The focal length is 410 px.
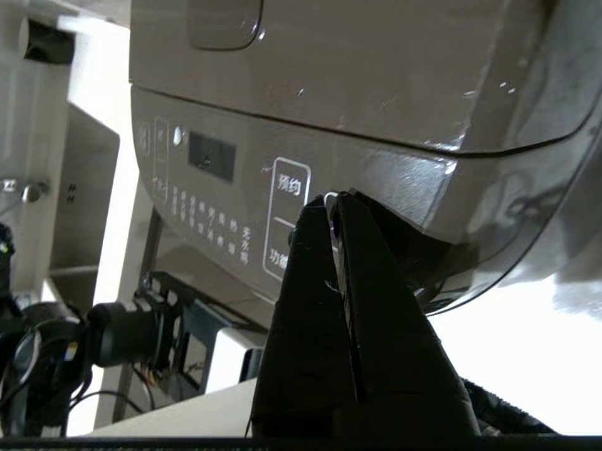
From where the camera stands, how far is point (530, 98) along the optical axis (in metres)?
0.102

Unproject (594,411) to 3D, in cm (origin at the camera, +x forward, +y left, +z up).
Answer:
(23.1, -17.1, -10.9)

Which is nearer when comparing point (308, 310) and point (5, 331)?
point (308, 310)

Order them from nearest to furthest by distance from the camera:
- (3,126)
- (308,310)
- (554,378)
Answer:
(308,310)
(554,378)
(3,126)

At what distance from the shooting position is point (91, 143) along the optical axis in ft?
3.614

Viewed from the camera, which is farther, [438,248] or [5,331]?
[5,331]

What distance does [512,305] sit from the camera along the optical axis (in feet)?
0.849

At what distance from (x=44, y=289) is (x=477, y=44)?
1.319 metres

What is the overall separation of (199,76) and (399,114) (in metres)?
0.117

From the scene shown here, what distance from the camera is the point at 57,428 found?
486 millimetres

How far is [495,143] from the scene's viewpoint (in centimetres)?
10.5

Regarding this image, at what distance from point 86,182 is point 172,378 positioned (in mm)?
802

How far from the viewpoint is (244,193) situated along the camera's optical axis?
0.180 m

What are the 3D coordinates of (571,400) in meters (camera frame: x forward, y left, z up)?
(0.239, -0.163, -0.106)

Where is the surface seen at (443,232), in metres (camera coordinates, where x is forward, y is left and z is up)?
(0.117, -0.041, -0.002)

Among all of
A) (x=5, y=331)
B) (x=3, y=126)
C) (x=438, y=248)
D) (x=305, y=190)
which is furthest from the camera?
(x=3, y=126)

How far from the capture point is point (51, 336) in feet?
1.480

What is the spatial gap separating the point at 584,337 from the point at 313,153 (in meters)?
0.203

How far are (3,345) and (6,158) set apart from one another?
88.7cm

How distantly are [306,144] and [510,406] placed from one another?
236 mm

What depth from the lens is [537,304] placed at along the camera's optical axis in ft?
0.813

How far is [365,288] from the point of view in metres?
0.093
